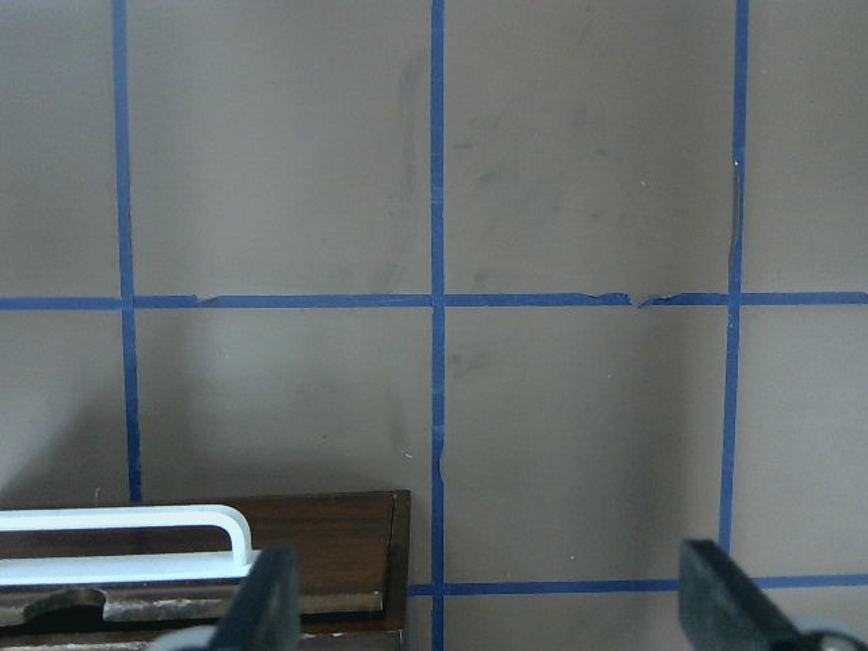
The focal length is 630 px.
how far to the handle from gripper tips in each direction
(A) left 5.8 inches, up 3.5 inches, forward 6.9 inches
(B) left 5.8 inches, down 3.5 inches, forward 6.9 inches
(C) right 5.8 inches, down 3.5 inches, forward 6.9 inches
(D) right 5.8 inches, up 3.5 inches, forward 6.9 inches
B
